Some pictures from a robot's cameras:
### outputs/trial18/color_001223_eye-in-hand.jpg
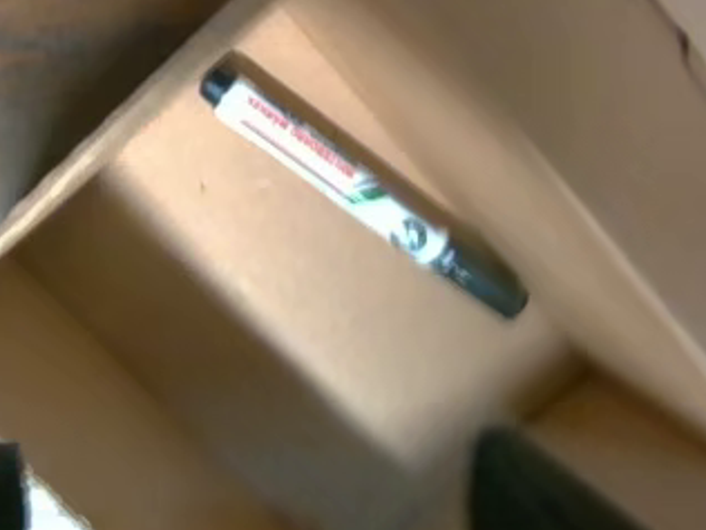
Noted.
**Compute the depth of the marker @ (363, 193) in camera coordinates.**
about 26.9 centimeters

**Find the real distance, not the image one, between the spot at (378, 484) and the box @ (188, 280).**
about 11.1 centimeters

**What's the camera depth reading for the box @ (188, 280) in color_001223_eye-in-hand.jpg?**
about 26.4 centimeters

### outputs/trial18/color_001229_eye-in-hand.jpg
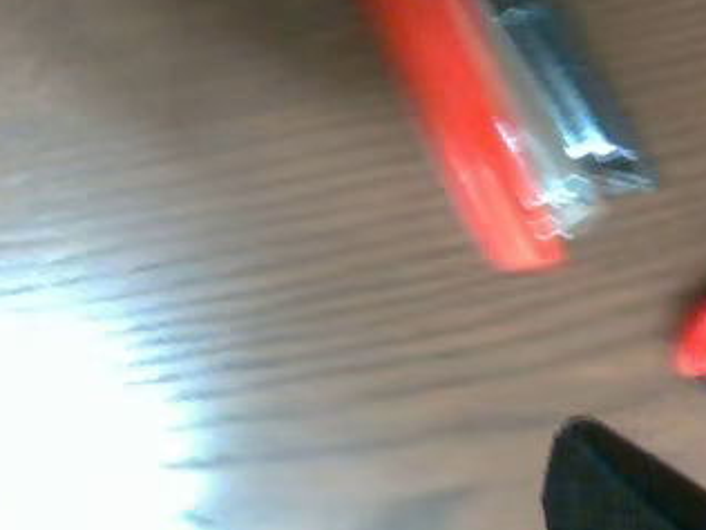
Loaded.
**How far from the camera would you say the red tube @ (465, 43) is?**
about 16.8 centimeters

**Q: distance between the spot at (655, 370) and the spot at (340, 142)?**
about 11.2 centimeters

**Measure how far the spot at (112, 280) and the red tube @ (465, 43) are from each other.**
about 10.4 centimeters

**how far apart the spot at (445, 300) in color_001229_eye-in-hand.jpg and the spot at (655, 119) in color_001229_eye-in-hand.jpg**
about 7.3 centimeters

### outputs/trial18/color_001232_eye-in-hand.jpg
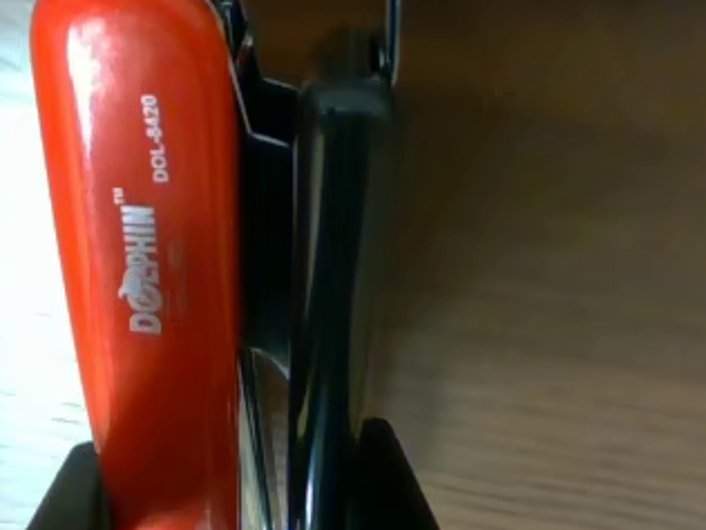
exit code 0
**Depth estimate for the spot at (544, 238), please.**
about 10.1 centimeters

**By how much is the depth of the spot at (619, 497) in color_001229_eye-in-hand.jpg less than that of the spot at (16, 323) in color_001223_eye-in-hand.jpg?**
13.4 centimeters

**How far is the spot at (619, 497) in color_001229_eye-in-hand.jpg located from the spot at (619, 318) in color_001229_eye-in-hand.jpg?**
about 14.3 centimeters

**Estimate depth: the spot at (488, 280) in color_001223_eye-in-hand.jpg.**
about 28.2 centimeters

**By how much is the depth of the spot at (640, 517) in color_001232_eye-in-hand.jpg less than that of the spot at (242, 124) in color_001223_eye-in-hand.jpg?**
12.7 centimeters

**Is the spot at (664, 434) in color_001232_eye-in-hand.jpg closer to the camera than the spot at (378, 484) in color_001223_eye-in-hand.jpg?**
yes

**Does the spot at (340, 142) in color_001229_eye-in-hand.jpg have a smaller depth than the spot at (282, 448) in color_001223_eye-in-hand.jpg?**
yes

